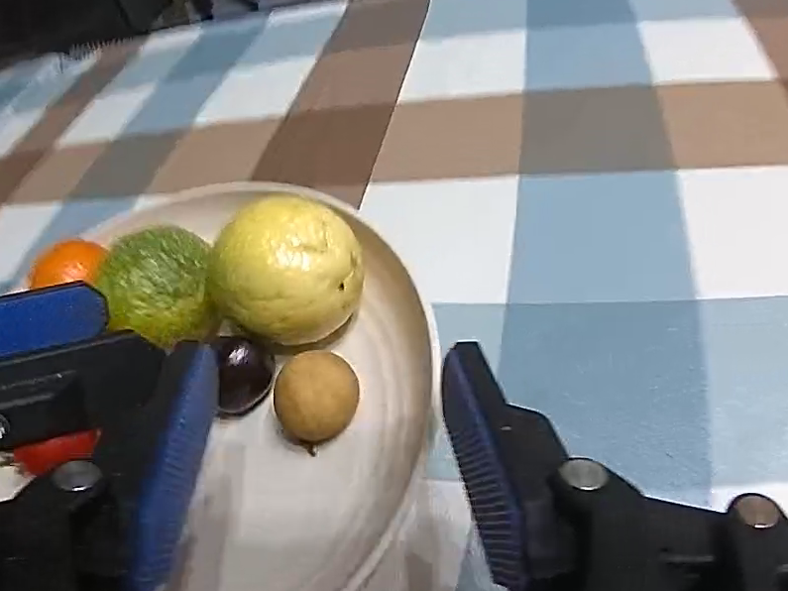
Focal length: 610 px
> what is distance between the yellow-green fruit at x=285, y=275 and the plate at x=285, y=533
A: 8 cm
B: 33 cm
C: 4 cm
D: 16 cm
A
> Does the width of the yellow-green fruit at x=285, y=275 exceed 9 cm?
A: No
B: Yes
A
